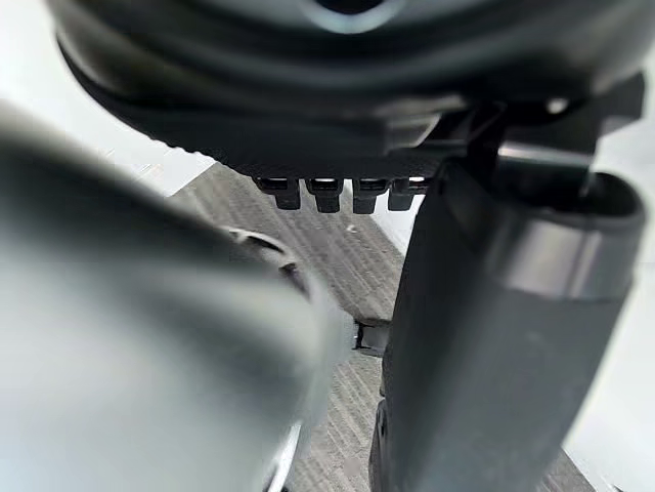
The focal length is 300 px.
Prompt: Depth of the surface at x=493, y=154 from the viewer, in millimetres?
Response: 46 mm

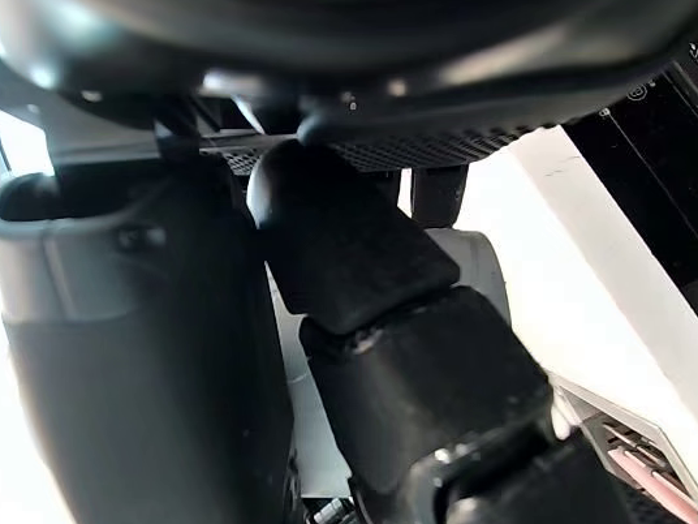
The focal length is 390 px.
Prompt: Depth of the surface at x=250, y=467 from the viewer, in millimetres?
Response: 63 mm

